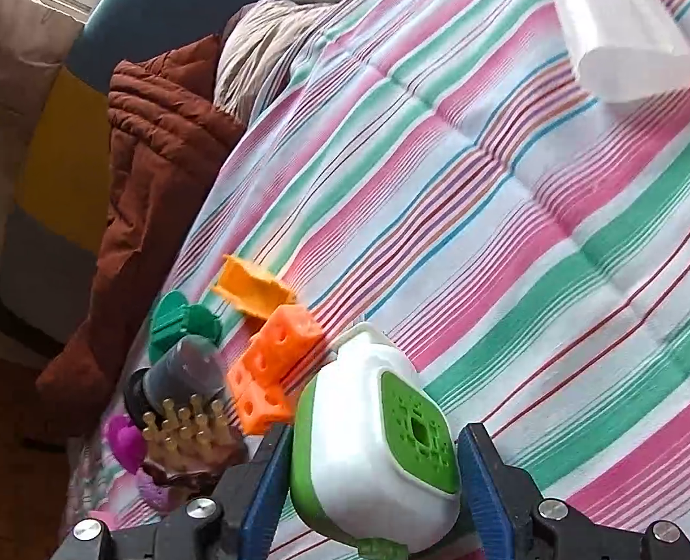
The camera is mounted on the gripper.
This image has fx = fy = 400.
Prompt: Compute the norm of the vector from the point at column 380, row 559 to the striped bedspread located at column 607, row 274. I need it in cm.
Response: 10.6cm

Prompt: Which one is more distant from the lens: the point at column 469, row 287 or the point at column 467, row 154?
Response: the point at column 467, row 154

